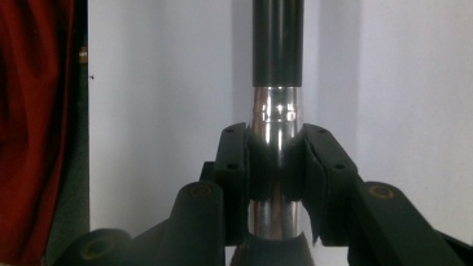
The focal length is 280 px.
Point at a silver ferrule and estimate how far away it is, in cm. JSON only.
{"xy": [276, 123], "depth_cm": 7.9}
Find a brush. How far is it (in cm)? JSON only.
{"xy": [272, 261], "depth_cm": 7.9}
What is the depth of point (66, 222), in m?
0.235
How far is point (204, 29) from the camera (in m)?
0.145
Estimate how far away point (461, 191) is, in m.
0.142
